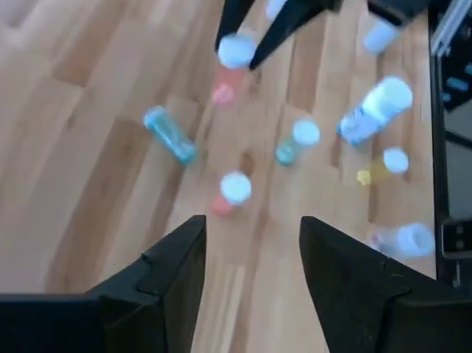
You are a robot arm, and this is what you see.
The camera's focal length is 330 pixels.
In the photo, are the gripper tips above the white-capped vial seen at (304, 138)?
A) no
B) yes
A
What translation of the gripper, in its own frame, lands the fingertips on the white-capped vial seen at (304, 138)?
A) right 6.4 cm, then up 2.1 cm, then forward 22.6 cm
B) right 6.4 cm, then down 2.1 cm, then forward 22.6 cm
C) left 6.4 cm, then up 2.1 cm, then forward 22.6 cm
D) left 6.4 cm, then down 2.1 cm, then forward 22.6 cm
B
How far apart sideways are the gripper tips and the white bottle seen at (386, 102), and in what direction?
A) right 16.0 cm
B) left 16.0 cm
A
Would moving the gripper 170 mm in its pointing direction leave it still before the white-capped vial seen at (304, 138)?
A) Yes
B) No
A
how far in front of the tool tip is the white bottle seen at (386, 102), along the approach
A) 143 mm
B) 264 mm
B
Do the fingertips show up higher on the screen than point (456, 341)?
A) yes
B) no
A
